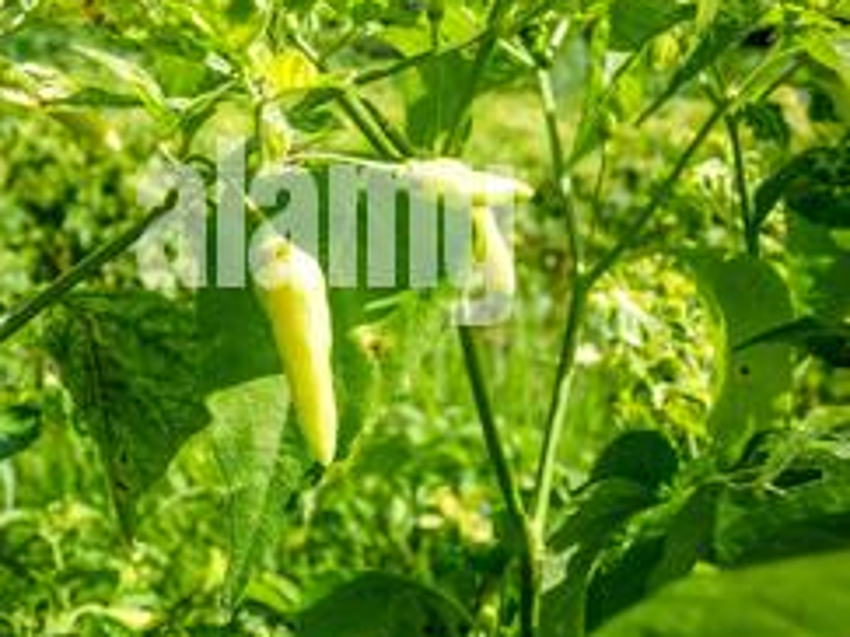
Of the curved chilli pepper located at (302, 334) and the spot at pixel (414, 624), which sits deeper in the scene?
The spot at pixel (414, 624) is further away.
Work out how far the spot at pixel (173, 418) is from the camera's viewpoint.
That's 57.6 centimetres.
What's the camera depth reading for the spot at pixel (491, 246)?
I'd say 55.1 centimetres.
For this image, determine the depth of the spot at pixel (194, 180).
52.8 centimetres.
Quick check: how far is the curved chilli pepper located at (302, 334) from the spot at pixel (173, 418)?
Close to 9.1 centimetres.
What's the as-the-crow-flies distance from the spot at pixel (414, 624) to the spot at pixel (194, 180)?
approx 21.5 centimetres
